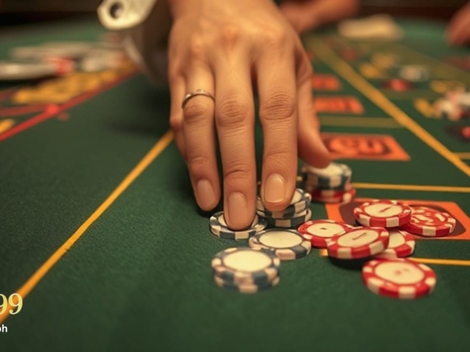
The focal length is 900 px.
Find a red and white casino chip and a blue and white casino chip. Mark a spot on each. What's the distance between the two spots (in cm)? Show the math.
Red and white casino chip: at (398, 278), depth ≈ 48.9 cm
Blue and white casino chip: at (246, 266), depth ≈ 49.3 cm
Difference in the image plane ≈ 8.3 cm
Depth difference = 49.3 − 48.9 = 0.4 cm
Total distance = √(difference in the image plane² + depth difference²) = √(8.3² + 0.4²) = 8.3 cm
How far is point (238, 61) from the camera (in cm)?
62.6
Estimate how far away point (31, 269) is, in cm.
49.7
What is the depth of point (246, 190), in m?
0.565
